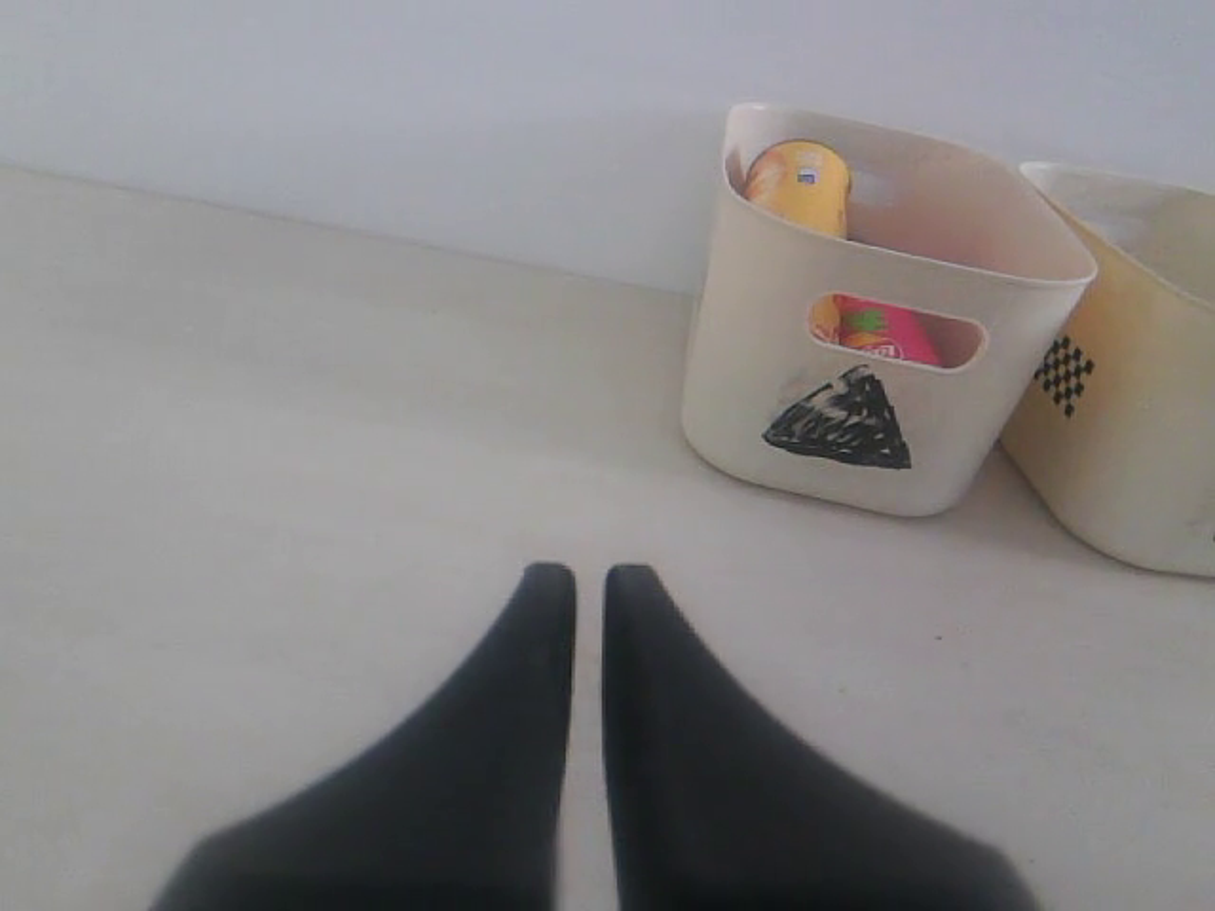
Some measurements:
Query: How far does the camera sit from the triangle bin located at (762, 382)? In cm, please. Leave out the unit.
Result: 44.6
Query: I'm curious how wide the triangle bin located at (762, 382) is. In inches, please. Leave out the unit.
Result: 6.2
